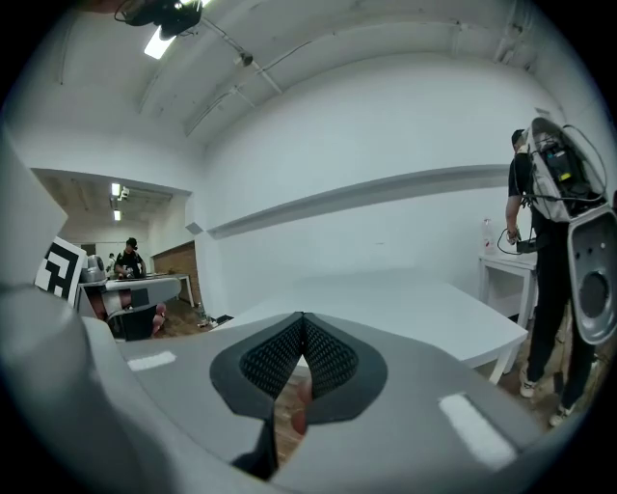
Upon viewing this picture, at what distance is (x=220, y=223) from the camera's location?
1.72 metres

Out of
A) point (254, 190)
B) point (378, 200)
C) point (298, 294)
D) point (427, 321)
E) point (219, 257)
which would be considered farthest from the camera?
point (219, 257)

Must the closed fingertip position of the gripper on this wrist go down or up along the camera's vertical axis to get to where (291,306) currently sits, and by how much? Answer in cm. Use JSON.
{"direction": "down", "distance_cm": 25.7}

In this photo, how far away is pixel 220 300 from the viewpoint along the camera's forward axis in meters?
1.89

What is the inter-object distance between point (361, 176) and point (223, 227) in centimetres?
176.2

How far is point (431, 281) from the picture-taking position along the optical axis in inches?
24.44

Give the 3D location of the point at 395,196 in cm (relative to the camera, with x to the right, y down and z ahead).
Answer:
(70.1, -36.8, 102.0)

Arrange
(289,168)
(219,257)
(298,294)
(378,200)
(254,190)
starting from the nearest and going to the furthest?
(298,294), (378,200), (289,168), (254,190), (219,257)

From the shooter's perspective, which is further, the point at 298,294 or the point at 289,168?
the point at 289,168

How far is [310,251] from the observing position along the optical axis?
1.34 metres

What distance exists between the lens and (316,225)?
4.289 feet

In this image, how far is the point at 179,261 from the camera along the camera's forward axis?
2.67 m

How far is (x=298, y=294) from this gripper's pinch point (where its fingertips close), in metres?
0.77

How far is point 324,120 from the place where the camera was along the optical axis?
110.2cm

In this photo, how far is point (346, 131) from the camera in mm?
1032

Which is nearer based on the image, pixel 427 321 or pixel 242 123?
pixel 427 321

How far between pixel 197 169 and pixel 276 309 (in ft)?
8.07

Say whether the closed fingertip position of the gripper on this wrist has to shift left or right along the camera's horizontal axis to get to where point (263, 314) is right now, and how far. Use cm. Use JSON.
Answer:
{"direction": "left", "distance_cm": 19.4}

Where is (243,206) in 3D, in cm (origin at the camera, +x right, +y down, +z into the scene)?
(-71.6, -40.1, 152.6)

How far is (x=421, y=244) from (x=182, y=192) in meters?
2.96

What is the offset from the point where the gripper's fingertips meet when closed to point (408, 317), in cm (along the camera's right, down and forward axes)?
(33.1, 18.9, 27.5)

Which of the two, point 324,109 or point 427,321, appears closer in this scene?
point 427,321

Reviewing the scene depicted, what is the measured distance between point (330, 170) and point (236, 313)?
6.989ft

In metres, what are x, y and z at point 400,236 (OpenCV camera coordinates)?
(0.729, -0.046, 1.023)

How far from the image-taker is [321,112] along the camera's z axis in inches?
43.61

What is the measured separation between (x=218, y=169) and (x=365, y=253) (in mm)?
2162

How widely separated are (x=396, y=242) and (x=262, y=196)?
1.30m
